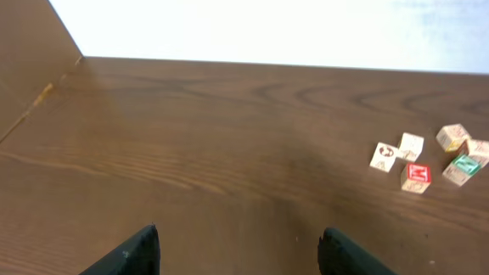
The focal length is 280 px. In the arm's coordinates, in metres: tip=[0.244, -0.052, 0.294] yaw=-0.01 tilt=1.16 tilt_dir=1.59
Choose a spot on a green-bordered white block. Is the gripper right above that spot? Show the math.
Green-bordered white block: at (463, 167)
Spot straight below the gripper: below the image
Gap right in the image: about 0.309 m
Gap up in the image: about 0.196 m
Image right, in the arm's axes = (cos(yaw), sin(yaw)) = (cos(-0.01), sin(-0.01)) = (1.000, -0.010)
Image up, in the arm's axes = (-sin(yaw), cos(yaw)) = (0.010, 1.000)
Move = gap right * image right + gap up * image up = 0.309 * (1.000, -0.010) + 0.196 * (0.010, 1.000) = (0.311, 0.193) m
Goal = tip + move = (0.244, -0.052) + (0.311, 0.193) = (0.555, 0.141) m
Length of the move = sqrt(0.311^2 + 0.193^2) = 0.366 m
Lined up (within 0.02 m)? 0.366 >= 0.02, so no
